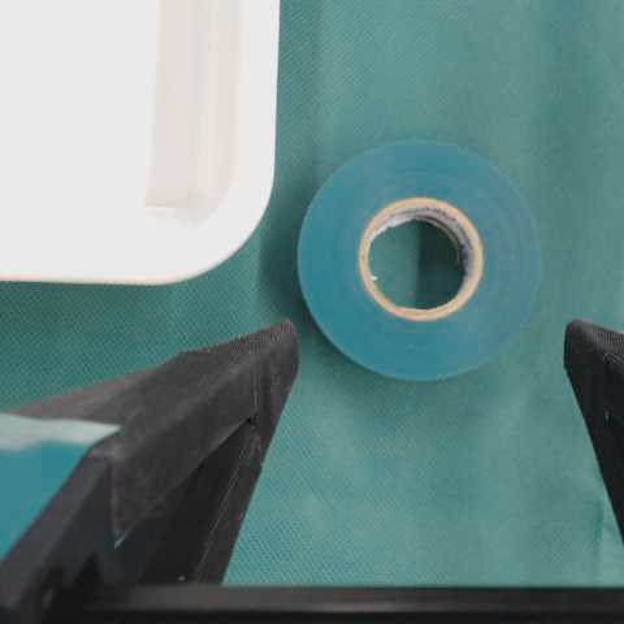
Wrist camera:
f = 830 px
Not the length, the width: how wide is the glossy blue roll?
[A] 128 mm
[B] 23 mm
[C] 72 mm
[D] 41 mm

C

